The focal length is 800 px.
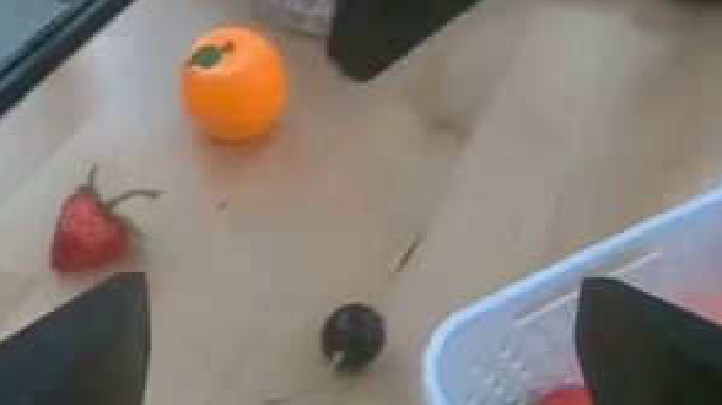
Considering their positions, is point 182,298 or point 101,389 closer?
point 101,389

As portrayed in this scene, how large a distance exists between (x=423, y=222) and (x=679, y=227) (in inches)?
5.22

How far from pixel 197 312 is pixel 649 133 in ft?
0.810

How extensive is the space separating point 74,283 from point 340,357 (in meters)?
0.123

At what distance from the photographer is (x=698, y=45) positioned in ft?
1.572

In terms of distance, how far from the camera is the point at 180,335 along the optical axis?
0.318m

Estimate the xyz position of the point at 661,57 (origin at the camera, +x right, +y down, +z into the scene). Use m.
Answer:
(0.170, -0.083, 0.468)

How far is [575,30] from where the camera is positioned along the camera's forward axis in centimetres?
48.7

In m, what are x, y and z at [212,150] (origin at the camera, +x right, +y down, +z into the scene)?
(-0.076, -0.026, 0.399)

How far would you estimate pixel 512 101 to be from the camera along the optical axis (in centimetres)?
43.6

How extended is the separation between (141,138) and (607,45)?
27.4 cm

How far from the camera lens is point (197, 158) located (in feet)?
1.297

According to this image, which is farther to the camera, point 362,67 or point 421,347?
point 421,347

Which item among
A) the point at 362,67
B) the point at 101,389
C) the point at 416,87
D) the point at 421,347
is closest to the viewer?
the point at 101,389

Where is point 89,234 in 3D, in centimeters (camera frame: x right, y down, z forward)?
(-11.4, 1.3, 32.2)

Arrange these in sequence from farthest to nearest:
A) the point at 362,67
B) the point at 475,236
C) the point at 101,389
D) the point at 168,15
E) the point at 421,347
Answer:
the point at 168,15 → the point at 475,236 → the point at 421,347 → the point at 362,67 → the point at 101,389

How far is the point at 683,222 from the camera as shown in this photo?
257 mm

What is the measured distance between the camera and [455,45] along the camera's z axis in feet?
1.554

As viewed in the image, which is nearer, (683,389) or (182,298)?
(683,389)

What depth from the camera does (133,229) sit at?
34.4 centimetres

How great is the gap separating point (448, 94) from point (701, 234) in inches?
7.75

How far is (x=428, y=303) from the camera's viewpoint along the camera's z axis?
33.5 cm

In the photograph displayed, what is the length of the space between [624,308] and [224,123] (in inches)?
11.97
